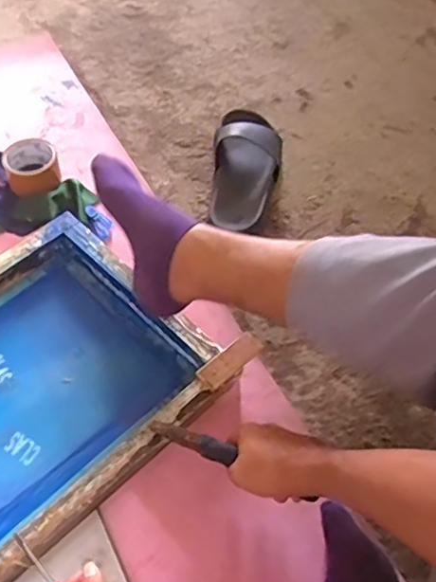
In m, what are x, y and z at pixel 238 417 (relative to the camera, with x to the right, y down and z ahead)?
(0.024, 0.157, 0.749)

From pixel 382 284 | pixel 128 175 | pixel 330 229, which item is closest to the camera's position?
pixel 382 284

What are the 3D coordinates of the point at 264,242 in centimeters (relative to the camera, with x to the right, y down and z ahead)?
(5.1, -5.4, 68.7)

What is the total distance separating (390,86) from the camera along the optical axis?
1160 mm

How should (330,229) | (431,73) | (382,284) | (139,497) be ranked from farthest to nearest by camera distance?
(431,73)
(330,229)
(139,497)
(382,284)

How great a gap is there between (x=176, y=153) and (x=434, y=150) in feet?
1.43

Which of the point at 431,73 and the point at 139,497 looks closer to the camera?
the point at 139,497

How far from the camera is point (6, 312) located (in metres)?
0.82

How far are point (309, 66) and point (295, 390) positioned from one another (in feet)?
2.18

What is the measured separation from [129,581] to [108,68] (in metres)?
0.90

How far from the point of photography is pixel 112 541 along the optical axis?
66.7 centimetres

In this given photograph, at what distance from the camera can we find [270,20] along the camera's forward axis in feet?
4.04

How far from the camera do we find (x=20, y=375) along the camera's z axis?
77.2 cm

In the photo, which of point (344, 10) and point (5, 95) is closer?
point (5, 95)

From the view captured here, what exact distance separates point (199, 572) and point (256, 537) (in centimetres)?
7.4

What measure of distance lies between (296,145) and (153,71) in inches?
12.95

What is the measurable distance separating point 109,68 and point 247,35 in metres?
0.28

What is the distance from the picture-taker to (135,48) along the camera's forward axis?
1.18 m

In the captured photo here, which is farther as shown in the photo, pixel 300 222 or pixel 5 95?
pixel 5 95

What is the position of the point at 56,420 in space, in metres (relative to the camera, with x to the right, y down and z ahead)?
(-0.205, 0.164, 0.742)

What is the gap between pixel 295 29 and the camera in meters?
1.21

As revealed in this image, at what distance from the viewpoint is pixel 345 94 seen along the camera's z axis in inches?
45.11

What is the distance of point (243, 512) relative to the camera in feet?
2.27
